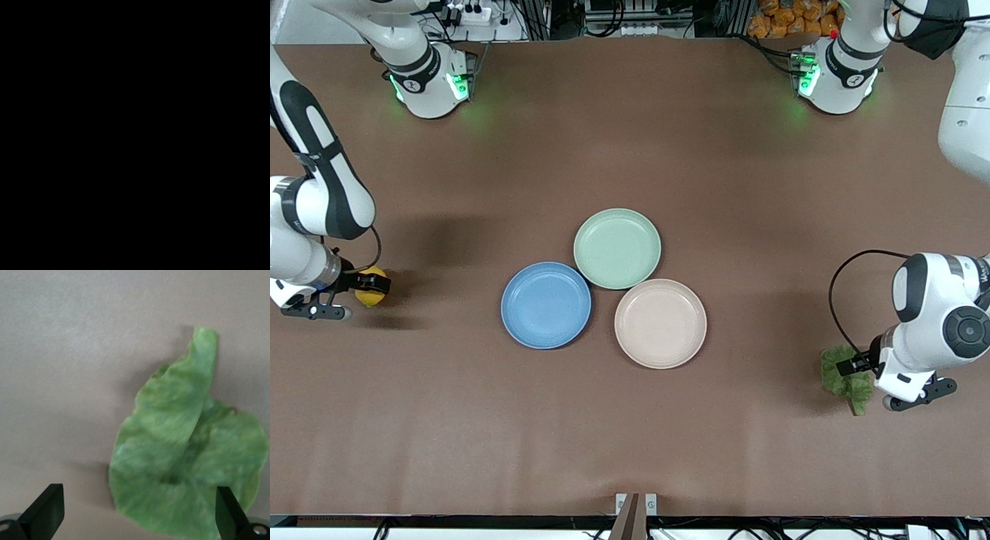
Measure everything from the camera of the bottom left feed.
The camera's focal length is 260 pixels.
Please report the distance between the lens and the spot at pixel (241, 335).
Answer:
15.9 cm.
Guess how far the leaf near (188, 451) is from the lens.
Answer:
17.7 cm.
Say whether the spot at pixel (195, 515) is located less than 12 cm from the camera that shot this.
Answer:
No.
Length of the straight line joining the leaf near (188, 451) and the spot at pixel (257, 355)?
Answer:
7.8 cm.
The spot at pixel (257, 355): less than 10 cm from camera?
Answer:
No.
